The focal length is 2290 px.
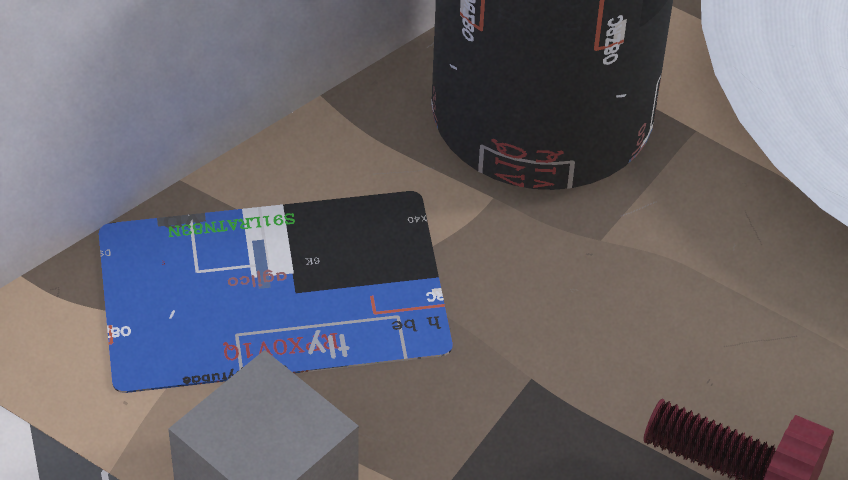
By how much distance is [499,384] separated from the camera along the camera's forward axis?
573 millimetres

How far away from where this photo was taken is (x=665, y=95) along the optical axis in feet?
2.083

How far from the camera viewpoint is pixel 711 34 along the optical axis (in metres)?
0.625

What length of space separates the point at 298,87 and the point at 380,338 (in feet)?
0.269

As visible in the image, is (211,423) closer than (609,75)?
Yes

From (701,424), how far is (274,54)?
0.502ft

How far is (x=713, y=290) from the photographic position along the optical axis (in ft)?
1.946

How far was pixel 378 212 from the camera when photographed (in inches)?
23.83

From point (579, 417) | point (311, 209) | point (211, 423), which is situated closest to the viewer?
point (211, 423)

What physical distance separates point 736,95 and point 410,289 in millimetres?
103

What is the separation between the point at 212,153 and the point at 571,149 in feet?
0.320

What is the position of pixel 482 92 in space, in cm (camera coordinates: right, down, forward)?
(1.5, -3.8, 58.4)

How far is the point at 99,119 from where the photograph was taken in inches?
22.47

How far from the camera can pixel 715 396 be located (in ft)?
1.878

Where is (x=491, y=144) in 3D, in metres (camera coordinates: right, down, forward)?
(0.018, -0.025, 0.597)

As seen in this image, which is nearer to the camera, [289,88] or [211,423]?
[211,423]

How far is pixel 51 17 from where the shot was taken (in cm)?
53.4

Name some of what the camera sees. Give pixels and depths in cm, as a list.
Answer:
- card (271, 290): 58.9 cm
